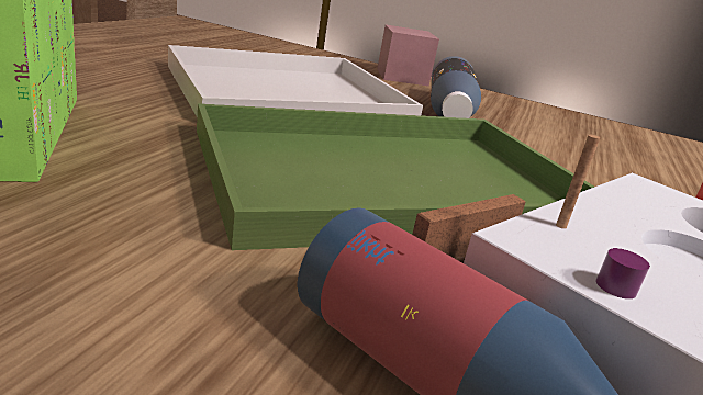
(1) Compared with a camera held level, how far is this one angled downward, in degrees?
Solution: 25°
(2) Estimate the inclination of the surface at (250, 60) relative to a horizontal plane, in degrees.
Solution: 90°
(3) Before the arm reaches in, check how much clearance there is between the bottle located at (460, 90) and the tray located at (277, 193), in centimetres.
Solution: 1.0 centimetres
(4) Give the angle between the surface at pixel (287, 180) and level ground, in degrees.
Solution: 0°
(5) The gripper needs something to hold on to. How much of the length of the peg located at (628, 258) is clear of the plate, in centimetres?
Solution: 1.3 centimetres
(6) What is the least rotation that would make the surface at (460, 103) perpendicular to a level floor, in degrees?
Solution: 0°
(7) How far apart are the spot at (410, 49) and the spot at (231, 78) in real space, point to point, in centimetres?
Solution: 25.1 centimetres
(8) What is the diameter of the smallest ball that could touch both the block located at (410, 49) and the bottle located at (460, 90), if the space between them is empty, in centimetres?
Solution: 4.9 centimetres
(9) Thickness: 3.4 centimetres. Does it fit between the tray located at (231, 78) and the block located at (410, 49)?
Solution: Yes
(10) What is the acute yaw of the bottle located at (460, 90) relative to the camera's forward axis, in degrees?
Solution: 4°
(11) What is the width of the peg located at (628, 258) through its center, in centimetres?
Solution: 1.5 centimetres
